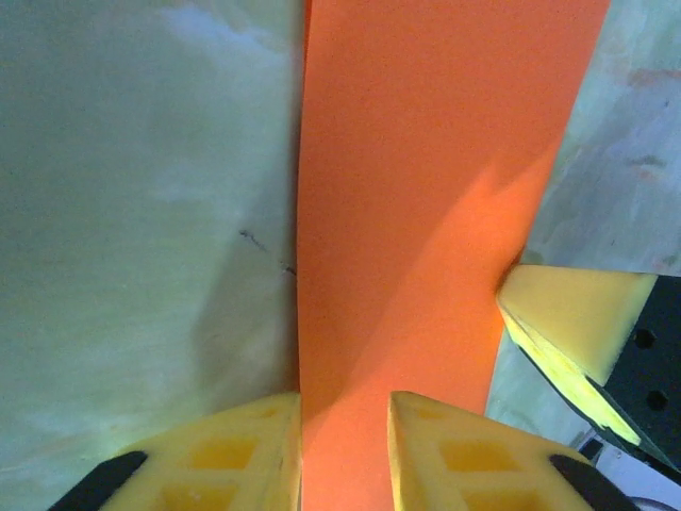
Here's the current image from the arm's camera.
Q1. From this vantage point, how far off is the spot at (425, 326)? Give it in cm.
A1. roughly 12.0 cm

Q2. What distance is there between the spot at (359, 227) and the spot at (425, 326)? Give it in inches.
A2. roughly 1.8 in

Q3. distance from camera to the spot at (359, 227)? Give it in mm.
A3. roughly 89 mm

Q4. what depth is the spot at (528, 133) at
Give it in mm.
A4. roughly 122 mm

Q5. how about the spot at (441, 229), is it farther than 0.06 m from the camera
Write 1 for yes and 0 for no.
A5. 1

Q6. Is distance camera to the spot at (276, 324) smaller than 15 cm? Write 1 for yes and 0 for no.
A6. 1

